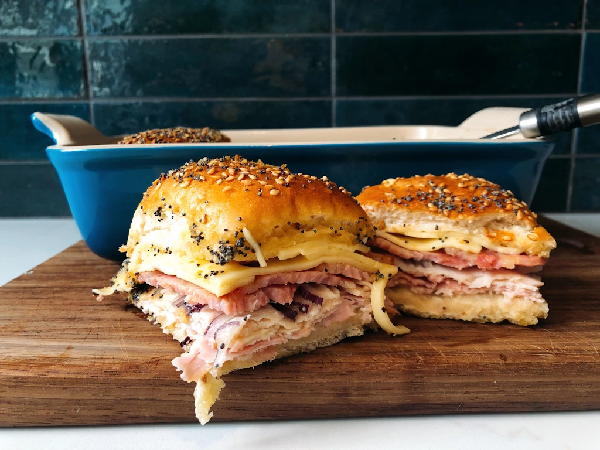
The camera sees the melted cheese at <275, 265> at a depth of 0.253 m.
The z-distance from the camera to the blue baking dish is 0.341 m.
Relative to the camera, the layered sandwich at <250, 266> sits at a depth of 0.250 m.
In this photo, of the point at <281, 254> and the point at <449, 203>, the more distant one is the point at <449, 203>.
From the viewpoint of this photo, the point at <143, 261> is 0.284 m away.
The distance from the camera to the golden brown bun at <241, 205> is 0.250 m.
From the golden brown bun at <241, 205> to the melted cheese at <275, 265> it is 0.025 m.
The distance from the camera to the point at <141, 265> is 0.282 m.
